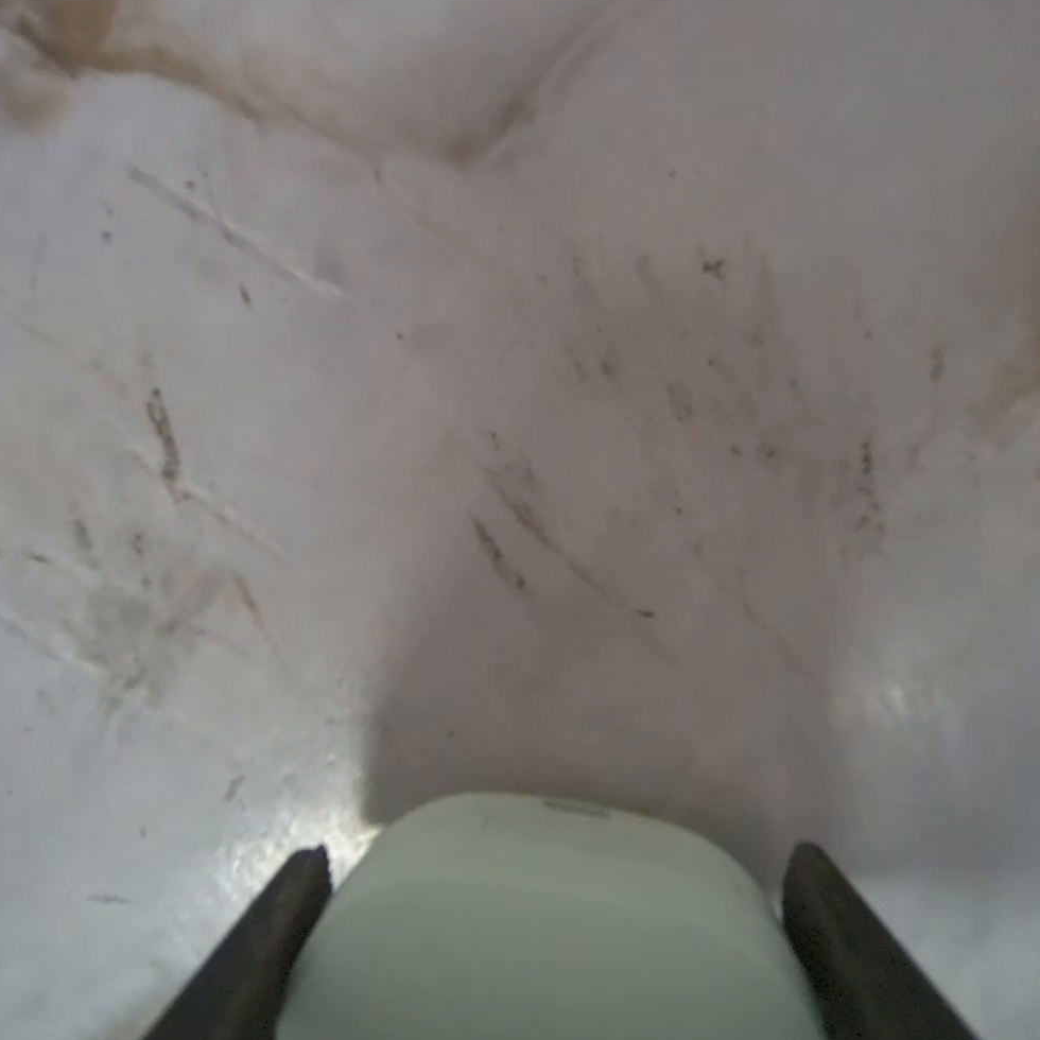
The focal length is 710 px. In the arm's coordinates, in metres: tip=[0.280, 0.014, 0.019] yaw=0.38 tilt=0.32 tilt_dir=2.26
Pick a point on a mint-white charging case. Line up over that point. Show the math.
Mint-white charging case: at (549, 963)
Going straight down, the gripper lands at: (563, 886)
Offset right in the image: about 0.001 m
Offset up in the image: about 0.009 m, after correcting for the viewing angle (in raw pixels, the point is below the landing spot)
Image right, in the arm's axes = (cos(yaw), sin(yaw)) = (cos(0.38), sin(0.38)) = (0.929, 0.371)
Image up, in the arm's axes = (-sin(yaw), cos(yaw)) = (-0.371, 0.929)
Move = offset right * image right + offset up * image up = 0.001 * (0.929, 0.371) + 0.009 * (-0.371, 0.929) = (-0.002, 0.009) m
Target = tip + move = (0.280, 0.014) + (-0.002, 0.009) = (0.278, 0.023) m
Distance to move = sqrt((-0.002)^2 + 0.009^2) = 0.009 m
Lined up before the move (within 0.02 m)? 0.009 < 0.02, so yes
